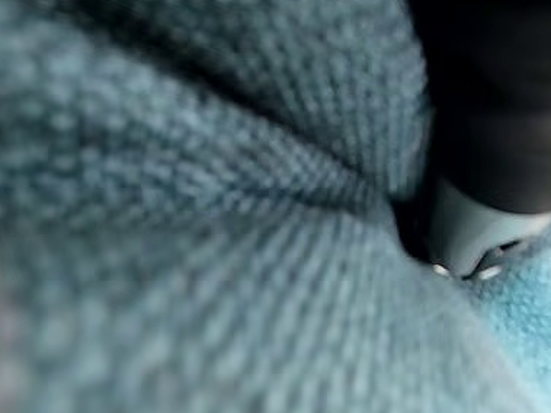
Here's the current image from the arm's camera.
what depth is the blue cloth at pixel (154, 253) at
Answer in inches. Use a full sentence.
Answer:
The distance from the camera to the blue cloth at pixel (154, 253) is 2.1 inches.
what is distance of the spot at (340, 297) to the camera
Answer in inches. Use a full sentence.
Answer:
In this image, the depth of the spot at (340, 297) is roughly 2.4 inches.
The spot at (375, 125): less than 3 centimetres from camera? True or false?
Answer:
false
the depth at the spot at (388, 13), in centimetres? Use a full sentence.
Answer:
The camera is separated from the spot at (388, 13) by 5.7 centimetres.
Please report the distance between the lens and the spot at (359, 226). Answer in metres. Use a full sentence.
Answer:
The spot at (359, 226) lies at roughly 0.067 metres from the camera.
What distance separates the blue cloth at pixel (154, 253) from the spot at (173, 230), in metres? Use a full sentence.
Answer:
The real-world distance between the blue cloth at pixel (154, 253) and the spot at (173, 230) is approximately 0.004 metres.
